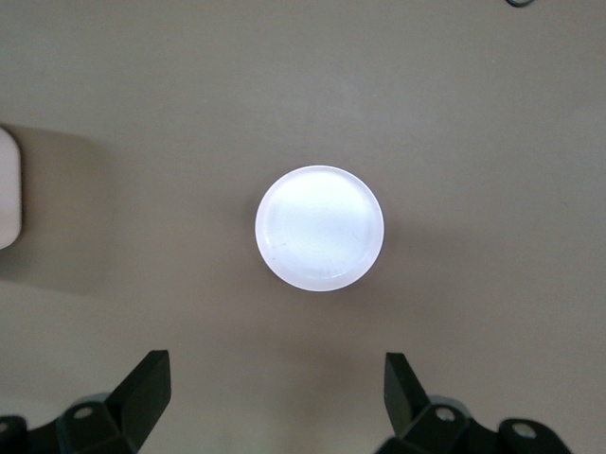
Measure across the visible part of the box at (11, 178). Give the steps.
Actual size ≈ 16.9 cm
Edge pixels: (11, 134), (11, 244)
Size in the image = 244 - 134 = 110 px
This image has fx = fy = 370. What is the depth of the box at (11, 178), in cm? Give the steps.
Distance = focal length × actual size / size in the image = 370 × 16.9 / 110 = 56.8 cm
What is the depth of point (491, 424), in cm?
58.1
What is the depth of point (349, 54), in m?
0.50
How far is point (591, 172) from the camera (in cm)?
50.0
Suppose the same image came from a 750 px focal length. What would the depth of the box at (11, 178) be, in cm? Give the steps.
Distance = focal length × actual size / size in the image = 750 × 16.9 / 110 = 115.2 cm
